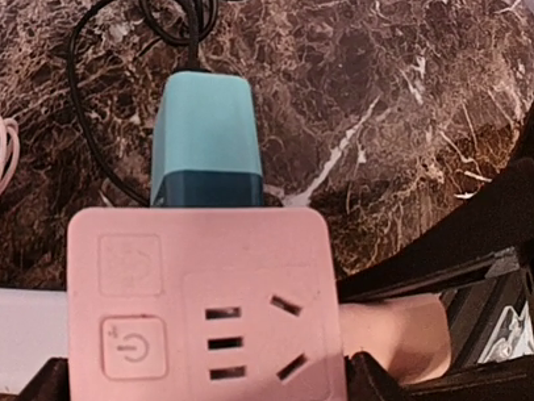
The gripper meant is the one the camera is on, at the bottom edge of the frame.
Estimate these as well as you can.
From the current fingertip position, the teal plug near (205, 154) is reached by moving 0.2 cm left, 3.6 cm up and 4.5 cm forward.
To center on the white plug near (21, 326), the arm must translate left.
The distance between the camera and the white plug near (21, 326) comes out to 14.6 cm.
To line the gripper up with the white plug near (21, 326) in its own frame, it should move 6.9 cm left and 3.3 cm down.
